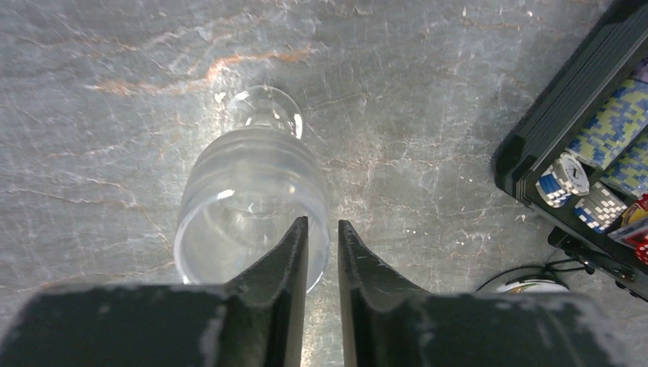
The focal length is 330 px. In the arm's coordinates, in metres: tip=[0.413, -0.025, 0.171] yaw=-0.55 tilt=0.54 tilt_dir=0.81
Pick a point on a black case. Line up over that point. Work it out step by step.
Black case: at (610, 53)
Where the gripper would land: (303, 145)
Error right in the picture ~ 0.245 m
Error up in the picture ~ 0.076 m
Picture right, in the arm's axes = (cos(yaw), sin(yaw)) = (cos(-0.55), sin(-0.55)) = (0.853, -0.523)
Picture up, in the arm's axes = (-sin(yaw), cos(yaw)) = (0.523, 0.853)
Move = error right * picture right + error up * picture up = 0.245 * (0.853, -0.523) + 0.076 * (0.523, 0.853) = (0.249, -0.063) m
Target = tip + move = (0.413, -0.025) + (0.249, -0.063) = (0.662, -0.088) m
Length of the move = sqrt(0.249**2 + (-0.063)**2) = 0.257 m
Already lined up (within 0.02 m)? 0.257 >= 0.02, so no
